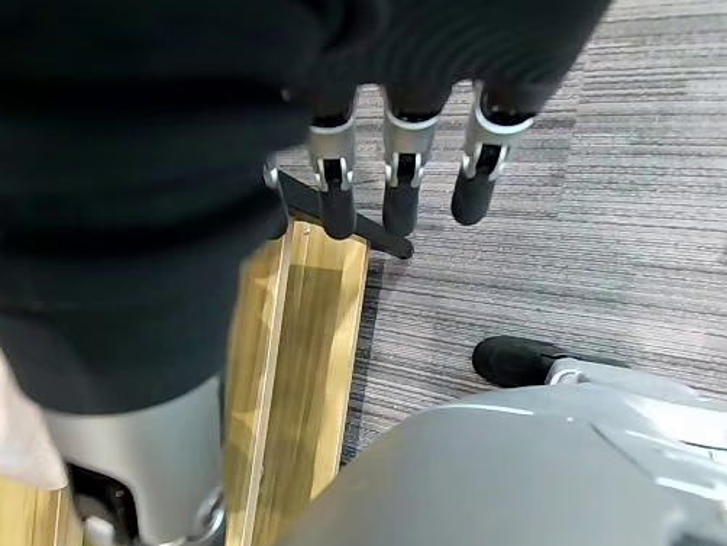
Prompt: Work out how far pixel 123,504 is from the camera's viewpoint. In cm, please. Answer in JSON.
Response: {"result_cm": 5.9}

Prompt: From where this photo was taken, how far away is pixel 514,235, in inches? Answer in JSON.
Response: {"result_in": 23.1}

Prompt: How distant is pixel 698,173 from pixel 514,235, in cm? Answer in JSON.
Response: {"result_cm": 18.8}

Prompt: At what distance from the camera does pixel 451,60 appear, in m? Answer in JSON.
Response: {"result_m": 0.068}

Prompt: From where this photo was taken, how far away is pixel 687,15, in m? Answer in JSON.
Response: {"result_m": 0.556}

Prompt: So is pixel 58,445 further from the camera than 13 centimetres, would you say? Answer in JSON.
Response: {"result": false}

